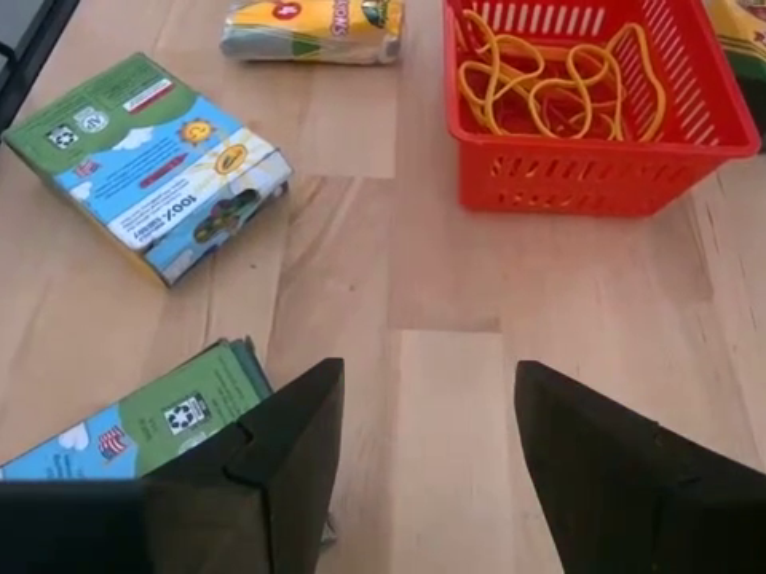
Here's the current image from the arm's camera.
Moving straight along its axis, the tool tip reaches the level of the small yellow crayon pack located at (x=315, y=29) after 200mm.
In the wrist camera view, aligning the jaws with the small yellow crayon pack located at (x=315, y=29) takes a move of 49mm to the left and 88mm up.
